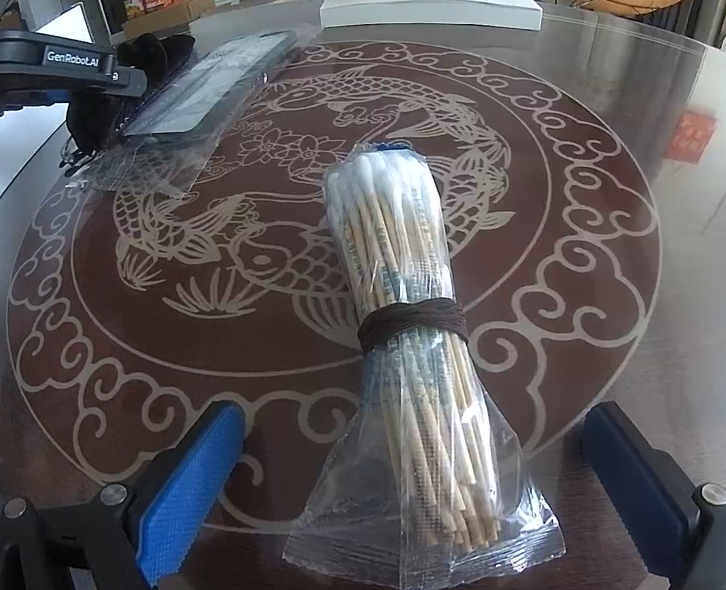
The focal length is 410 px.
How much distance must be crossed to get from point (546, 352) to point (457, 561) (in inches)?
2.88

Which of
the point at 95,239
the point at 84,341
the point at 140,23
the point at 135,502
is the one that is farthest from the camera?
the point at 140,23

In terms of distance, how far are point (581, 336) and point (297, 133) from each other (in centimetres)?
17.5

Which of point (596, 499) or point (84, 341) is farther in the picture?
point (84, 341)

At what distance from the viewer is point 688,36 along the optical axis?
1418 mm

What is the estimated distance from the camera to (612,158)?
180mm

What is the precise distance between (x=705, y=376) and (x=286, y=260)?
0.167 metres

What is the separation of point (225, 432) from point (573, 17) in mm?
499

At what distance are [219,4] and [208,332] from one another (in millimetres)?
3114

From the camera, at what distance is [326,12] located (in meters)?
0.314

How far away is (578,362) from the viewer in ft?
0.394

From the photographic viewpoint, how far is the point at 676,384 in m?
0.109

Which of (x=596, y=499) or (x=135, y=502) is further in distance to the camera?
(x=596, y=499)

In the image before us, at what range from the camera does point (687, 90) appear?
0.236m

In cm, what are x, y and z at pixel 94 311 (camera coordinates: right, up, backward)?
(-12.1, -0.8, -15.5)

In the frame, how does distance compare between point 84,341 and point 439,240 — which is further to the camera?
point 84,341

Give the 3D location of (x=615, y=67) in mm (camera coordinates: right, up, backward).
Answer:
(205, 192, -254)

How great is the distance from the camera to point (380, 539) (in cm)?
9.7

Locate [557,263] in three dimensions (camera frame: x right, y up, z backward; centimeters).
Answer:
(7.4, 1.2, -14.4)

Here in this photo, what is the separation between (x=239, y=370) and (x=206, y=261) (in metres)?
0.055

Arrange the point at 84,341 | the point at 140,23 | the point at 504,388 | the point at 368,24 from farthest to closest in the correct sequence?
the point at 140,23 → the point at 368,24 → the point at 84,341 → the point at 504,388

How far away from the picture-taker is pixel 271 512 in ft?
0.343

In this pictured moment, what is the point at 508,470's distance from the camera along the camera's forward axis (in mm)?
89
